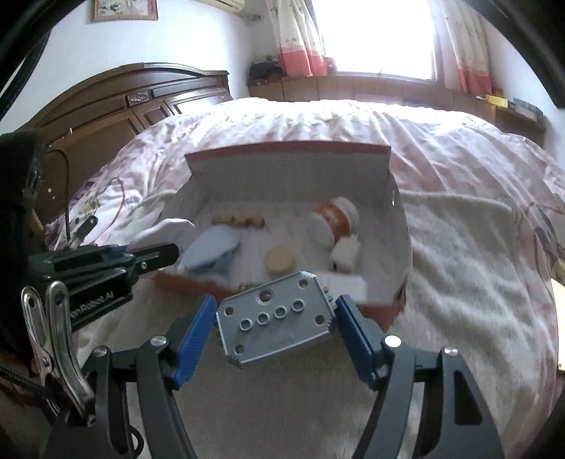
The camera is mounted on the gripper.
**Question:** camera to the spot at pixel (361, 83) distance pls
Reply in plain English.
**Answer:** Approximately 159.4 centimetres.

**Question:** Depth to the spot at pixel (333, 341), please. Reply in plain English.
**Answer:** Looks like 16.4 centimetres.

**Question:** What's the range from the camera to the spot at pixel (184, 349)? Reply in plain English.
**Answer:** About 7.2 centimetres from the camera.

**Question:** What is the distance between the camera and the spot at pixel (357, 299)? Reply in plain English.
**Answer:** The spot at pixel (357, 299) sits about 16.3 centimetres away.

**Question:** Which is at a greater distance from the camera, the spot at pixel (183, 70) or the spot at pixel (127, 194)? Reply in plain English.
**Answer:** The spot at pixel (183, 70) is more distant.

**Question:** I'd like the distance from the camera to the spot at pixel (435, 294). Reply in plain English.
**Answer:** Approximately 16.2 centimetres.

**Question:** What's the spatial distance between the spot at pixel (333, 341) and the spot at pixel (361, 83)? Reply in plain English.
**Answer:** Looks like 234.0 centimetres.

